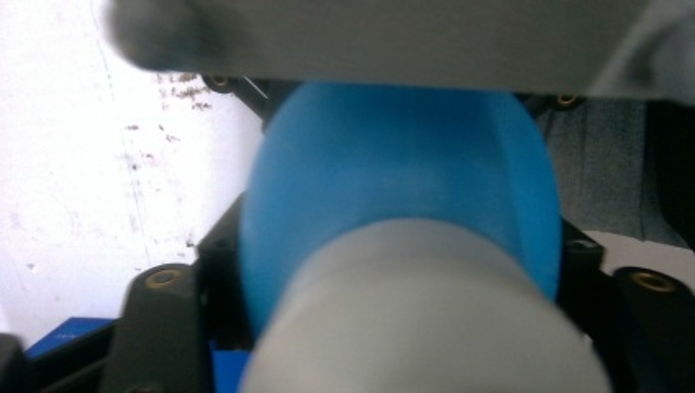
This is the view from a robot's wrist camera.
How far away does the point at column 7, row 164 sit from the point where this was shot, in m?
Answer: about 0.289 meters
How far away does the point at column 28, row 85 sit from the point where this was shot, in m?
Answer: about 0.268 meters
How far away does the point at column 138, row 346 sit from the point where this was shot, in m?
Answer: about 0.066 meters
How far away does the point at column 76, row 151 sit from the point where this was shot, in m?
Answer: about 0.281 meters
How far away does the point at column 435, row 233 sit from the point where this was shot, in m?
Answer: about 0.068 meters
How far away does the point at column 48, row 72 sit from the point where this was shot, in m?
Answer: about 0.264 meters
